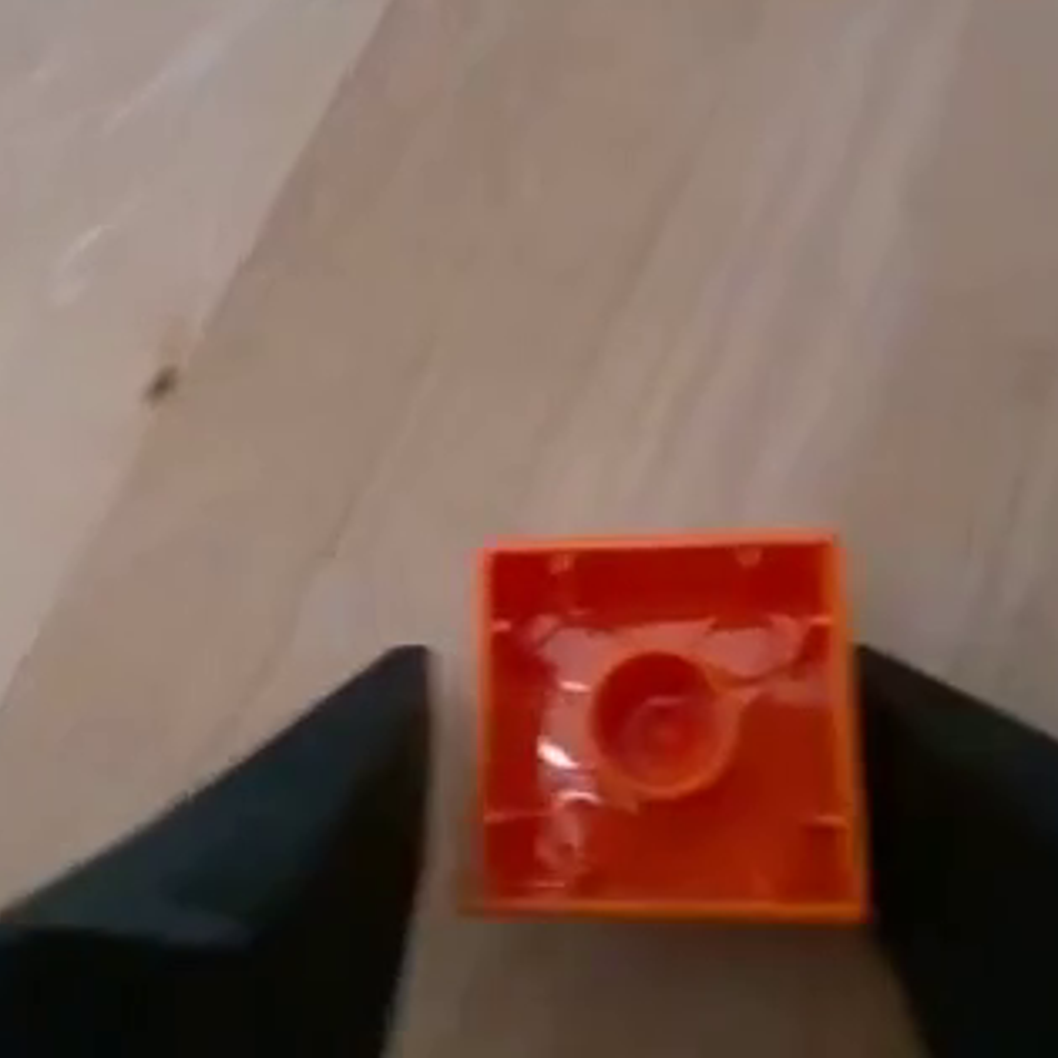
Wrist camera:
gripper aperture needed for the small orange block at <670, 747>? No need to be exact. Approximately 1 inch.
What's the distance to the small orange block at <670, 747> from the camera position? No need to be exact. 3 inches or so.
